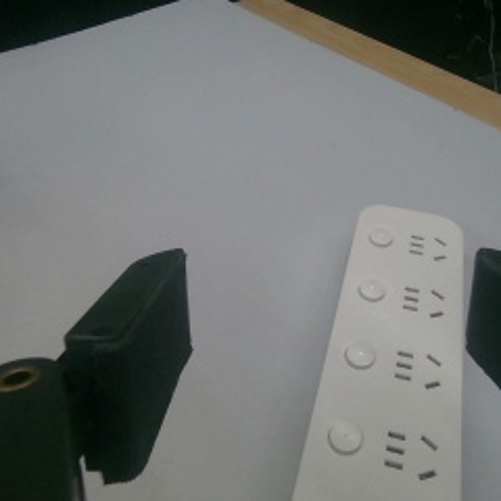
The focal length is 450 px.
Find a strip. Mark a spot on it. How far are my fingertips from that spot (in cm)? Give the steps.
Where the fingertips would meet: pixel (316, 285), depth ~ 11.2 cm
Strip: pixel (393, 355), depth ~ 22.1 cm
Forward = object depth - fingertip depth = 22.1 - 11.2 = 10.9 cm
Right of the fingertips ~ 4.6 cm
Down from the fingertips ~ 4.3 cm
Total distance = sqrt(forward**2 + right**2 + down**2) = sqrt(10.9**2 + 4.6**2 + 4.3**2) = 12.6 cm
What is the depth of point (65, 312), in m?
0.272
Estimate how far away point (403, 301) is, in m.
0.243
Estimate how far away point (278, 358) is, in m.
0.254
